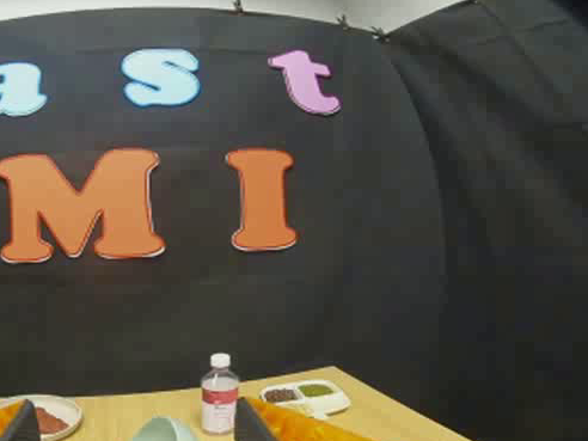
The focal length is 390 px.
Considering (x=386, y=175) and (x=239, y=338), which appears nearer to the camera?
(x=239, y=338)

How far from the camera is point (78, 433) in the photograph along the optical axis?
20.20 inches

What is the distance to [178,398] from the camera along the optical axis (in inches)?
29.17

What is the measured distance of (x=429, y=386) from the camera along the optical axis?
3.573ft

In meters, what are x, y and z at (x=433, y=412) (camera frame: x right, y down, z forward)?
(0.508, 0.623, 1.045)

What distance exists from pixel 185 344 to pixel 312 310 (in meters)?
0.319

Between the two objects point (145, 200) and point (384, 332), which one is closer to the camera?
point (145, 200)

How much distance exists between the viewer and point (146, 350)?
2.487 feet

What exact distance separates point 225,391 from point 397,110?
36.72 inches

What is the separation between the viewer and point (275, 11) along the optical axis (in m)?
1.054

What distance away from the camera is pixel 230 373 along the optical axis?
574 millimetres

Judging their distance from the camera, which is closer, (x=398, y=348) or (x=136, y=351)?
(x=136, y=351)

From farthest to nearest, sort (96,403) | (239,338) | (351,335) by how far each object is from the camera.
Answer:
(351,335)
(239,338)
(96,403)

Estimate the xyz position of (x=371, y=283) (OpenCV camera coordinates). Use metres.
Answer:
(0.207, 0.174, 0.998)

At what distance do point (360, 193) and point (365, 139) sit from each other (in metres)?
0.168

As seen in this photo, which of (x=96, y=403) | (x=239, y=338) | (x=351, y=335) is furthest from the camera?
(x=351, y=335)

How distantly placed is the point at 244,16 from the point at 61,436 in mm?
1176

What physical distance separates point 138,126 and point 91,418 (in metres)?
0.715

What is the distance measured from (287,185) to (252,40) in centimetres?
44.3

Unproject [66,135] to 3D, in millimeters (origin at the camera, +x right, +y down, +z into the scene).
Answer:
(-462, -225, 716)

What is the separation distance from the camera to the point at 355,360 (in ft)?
3.218

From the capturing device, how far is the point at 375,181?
1028mm

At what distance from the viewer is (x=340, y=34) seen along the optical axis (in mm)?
1051
